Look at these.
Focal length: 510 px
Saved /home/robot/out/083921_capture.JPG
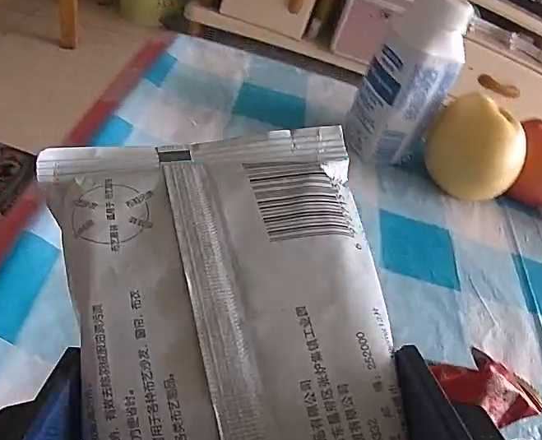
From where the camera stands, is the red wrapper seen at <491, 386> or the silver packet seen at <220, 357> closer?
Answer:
The silver packet sits closer.
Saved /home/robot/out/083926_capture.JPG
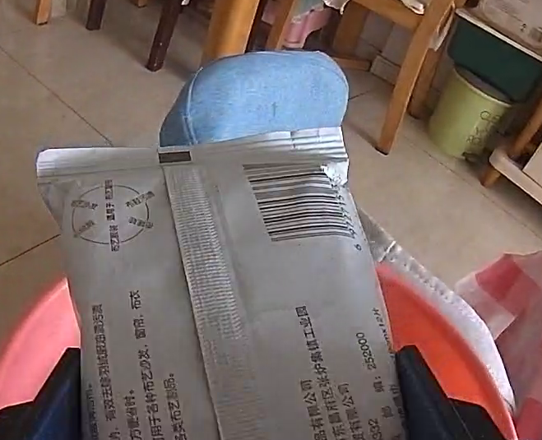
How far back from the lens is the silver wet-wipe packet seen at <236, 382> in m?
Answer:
Approximately 0.100 meters.
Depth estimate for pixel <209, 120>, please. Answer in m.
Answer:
0.418 meters or so.
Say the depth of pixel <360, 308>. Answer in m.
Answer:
It's roughly 0.112 meters from the lens.
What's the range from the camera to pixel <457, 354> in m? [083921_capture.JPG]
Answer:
Its depth is about 0.261 meters.
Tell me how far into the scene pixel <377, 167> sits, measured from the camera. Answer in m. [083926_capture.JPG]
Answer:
Estimated at 1.340 meters.
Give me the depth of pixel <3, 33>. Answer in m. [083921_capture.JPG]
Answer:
Depth: 1.230 meters.
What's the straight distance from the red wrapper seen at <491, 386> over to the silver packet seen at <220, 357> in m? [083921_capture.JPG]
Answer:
That's roughly 0.159 meters.
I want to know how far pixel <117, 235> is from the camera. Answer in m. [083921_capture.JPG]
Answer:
0.120 meters, roughly.
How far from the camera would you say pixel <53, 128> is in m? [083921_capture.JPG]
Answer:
It's roughly 1.010 meters from the lens.
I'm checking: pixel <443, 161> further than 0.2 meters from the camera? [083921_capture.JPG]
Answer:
Yep
